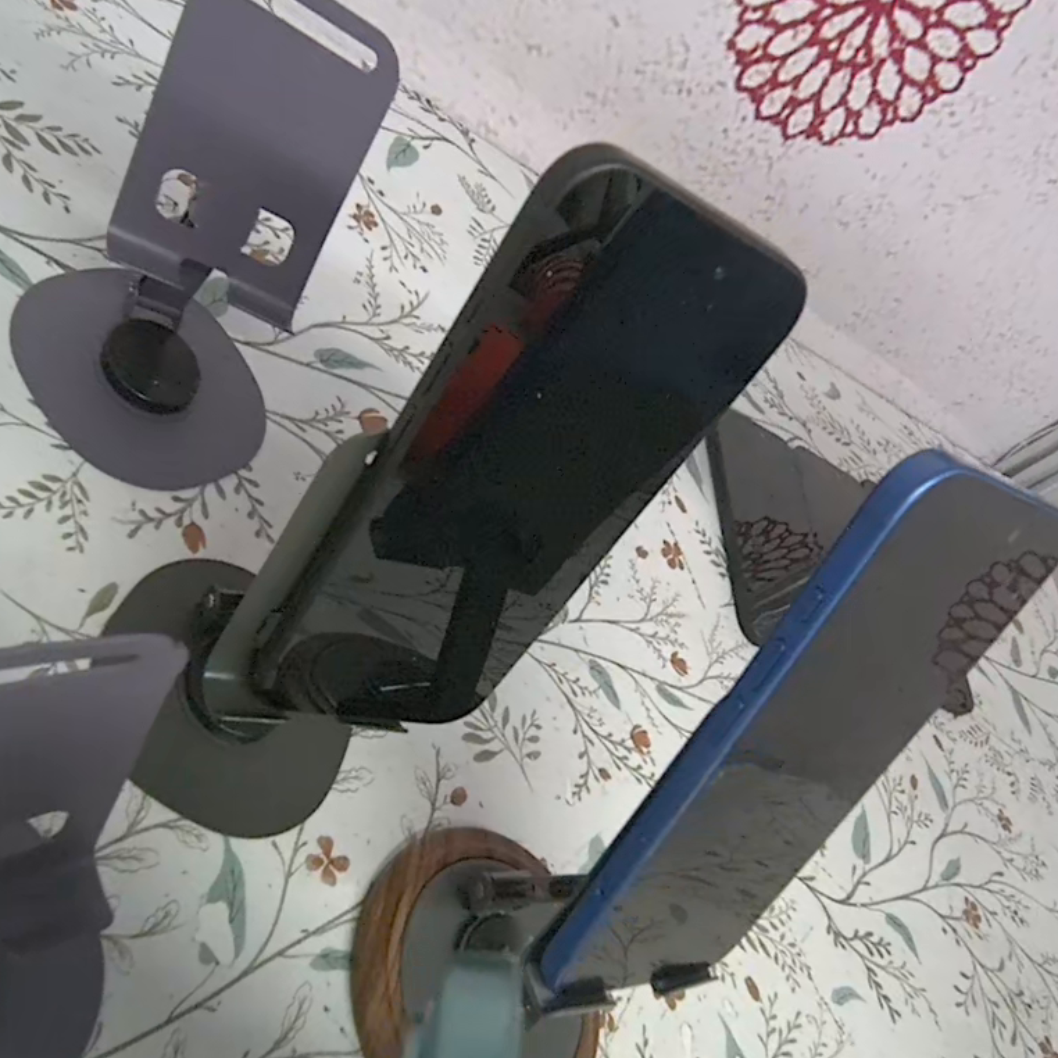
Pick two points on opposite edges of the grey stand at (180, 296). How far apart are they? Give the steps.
Real size ≈ 14.1 cm
Endpoints: (92, 462), (337, 3)
Size in the image = √((337 − 92)² + (462 − 3)²) = 520 px
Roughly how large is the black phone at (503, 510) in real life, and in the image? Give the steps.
Real size ≈ 14.1 cm
Endpoints: (370, 723), (698, 200)
Size in the image = √((698 − 370)² + (723 − 200)²) = 617 px
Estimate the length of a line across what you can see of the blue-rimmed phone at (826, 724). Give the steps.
Real size ≈ 14.5 cm
Endpoints: (635, 984), (1005, 482)
Size in the image = √((1005 − 635)² + (984 − 482)²) = 624 px
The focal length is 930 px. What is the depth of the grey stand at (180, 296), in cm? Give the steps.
Depth = focal length × real size / size in the image = 930 × 14.1 / 520 = 25.2 cm
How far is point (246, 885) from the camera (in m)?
0.260
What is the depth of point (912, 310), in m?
0.711
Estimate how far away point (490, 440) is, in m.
0.191
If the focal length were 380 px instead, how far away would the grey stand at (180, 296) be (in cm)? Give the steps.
Depth = focal length × real size / size in the image = 380 × 14.1 / 520 = 10.3 cm
